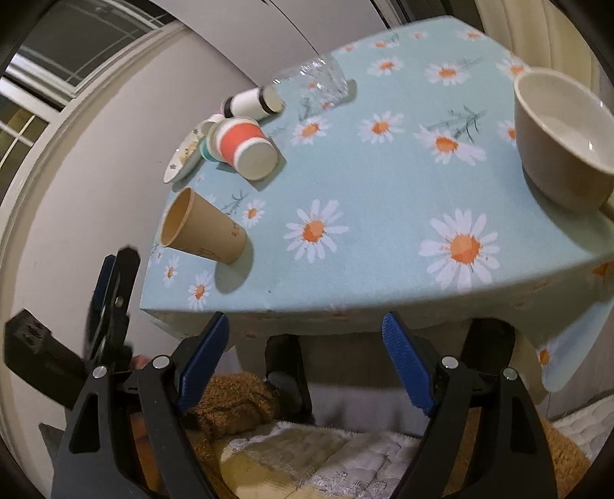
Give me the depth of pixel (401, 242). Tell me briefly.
The depth of pixel (401, 242) is 6.5 in.
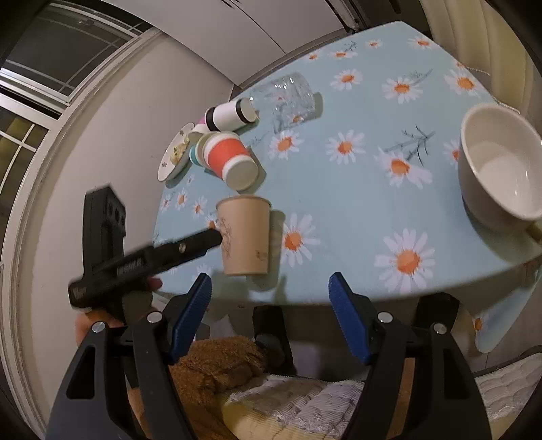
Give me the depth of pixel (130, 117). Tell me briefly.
The depth of pixel (130, 117) is 29.4 in.
